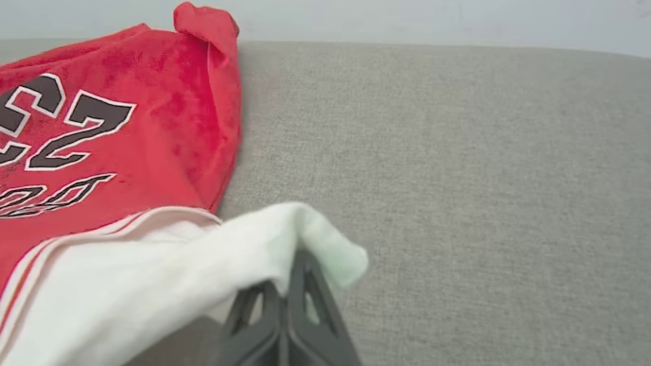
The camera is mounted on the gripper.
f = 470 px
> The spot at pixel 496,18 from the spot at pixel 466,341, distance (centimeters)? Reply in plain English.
Looks like 52.6 centimeters.
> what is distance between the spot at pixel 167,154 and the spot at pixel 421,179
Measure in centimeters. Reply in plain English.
Around 15.4 centimeters, point to point.
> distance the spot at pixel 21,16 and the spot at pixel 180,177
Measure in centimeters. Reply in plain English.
Estimated: 62.4 centimeters.
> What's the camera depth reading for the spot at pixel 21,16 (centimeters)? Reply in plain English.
Its depth is about 68.4 centimeters.
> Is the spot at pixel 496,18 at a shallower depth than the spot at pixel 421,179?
no
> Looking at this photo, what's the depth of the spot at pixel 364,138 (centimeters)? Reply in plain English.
The spot at pixel 364,138 sits about 31.2 centimeters away.
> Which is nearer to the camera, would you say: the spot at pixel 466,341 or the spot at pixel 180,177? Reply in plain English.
The spot at pixel 466,341 is the nearer one.
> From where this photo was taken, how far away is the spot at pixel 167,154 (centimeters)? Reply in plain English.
That's 27.8 centimeters.
